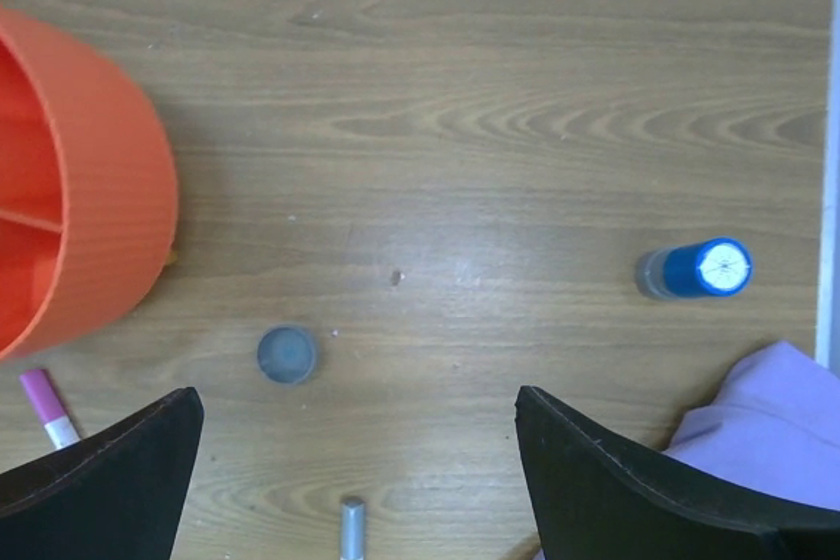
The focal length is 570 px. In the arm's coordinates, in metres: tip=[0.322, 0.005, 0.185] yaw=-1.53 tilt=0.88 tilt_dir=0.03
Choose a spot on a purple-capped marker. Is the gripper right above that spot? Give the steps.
Purple-capped marker: pixel (37, 384)
Spot straight below the gripper: (364, 365)
Error right in the picture ≈ -0.180 m
Error up in the picture ≈ -0.009 m
Picture right, in the arm's axes = (cos(yaw), sin(yaw)) = (cos(-1.53), sin(-1.53)) = (0.041, -0.999)
Picture up, in the arm's axes = (-sin(yaw), cos(yaw)) = (0.999, 0.041)
Move = error right × picture right + error up × picture up = -0.180 × (0.041, -0.999) + (-0.009) × (0.999, 0.041) = (-0.016, 0.179) m
New position = tip + move = (0.322, 0.005) + (-0.016, 0.179) = (0.306, 0.184) m
Length of the move = √((-0.016)² + 0.179²) = 0.180 m
Lined up (within 0.02 m)? 0.180 ≥ 0.02, so no
